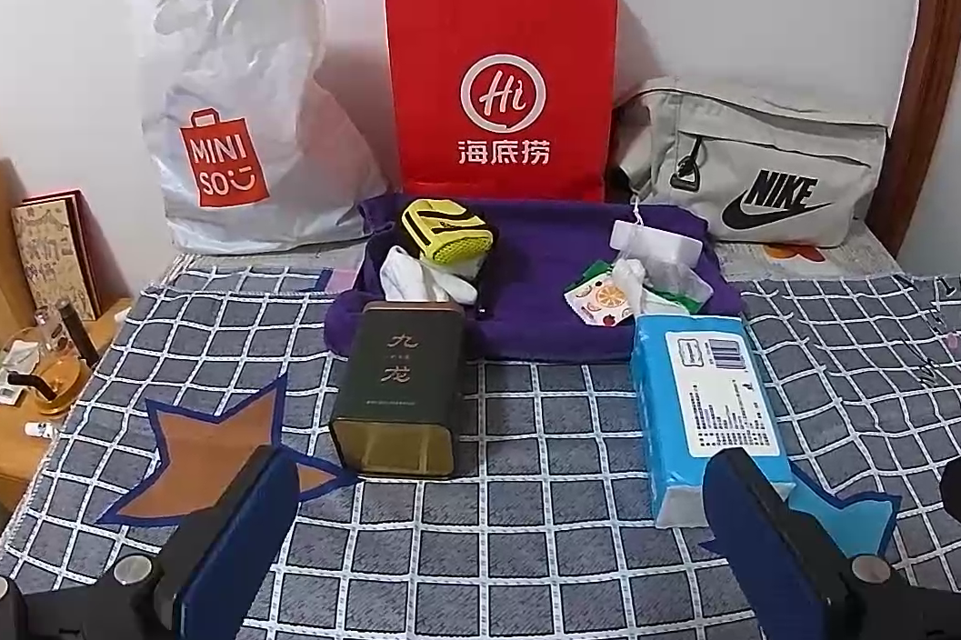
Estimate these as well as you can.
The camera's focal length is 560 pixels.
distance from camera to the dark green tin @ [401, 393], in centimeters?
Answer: Close to 35.0 cm.
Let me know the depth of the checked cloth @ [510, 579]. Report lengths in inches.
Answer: The camera is 12.2 in from the checked cloth @ [510, 579].
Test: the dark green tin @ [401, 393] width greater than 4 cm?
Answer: yep
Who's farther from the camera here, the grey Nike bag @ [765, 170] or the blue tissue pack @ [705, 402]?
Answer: The grey Nike bag is further.
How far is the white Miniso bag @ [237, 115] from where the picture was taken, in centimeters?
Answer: Close to 45.0 cm.
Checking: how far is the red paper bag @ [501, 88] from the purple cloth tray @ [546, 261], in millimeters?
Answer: They're about 182 mm apart.
